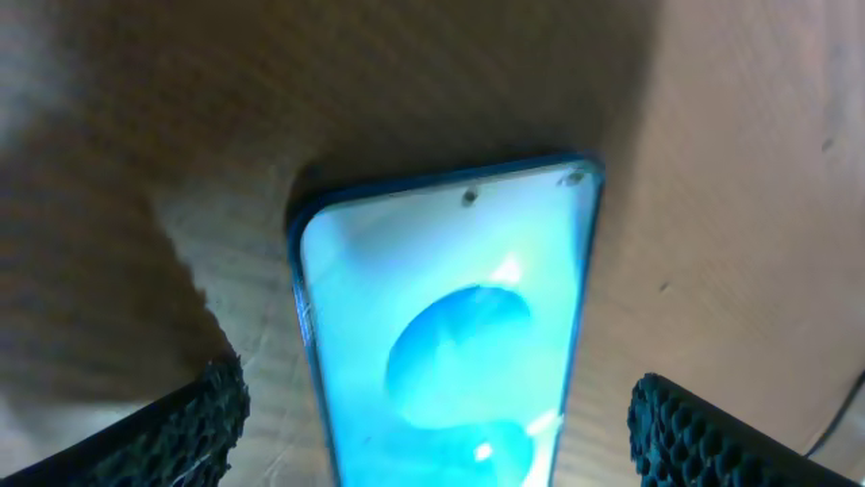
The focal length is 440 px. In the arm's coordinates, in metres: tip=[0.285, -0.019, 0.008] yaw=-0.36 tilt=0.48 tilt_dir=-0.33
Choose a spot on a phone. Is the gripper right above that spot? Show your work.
Phone: at (446, 337)
Spot straight below the gripper: (406, 362)
Offset right in the image ≈ 0.010 m
Offset up in the image ≈ 0.004 m
Image right, in the arm's axes = (cos(yaw), sin(yaw)) = (cos(-0.36), sin(-0.36)) = (0.936, -0.352)
Image up, in the arm's axes = (-sin(yaw), cos(yaw)) = (0.352, 0.936)
Move = offset right × image right + offset up × image up = 0.010 × (0.936, -0.352) + 0.004 × (0.352, 0.936) = (0.011, 0.000) m
New position = tip + move = (0.285, -0.019) + (0.011, 0.000) = (0.296, -0.019) m
Distance to move = √(0.011² + 0.000²) = 0.011 m
Lined up (within 0.02 m)? 0.011 < 0.02, so yes
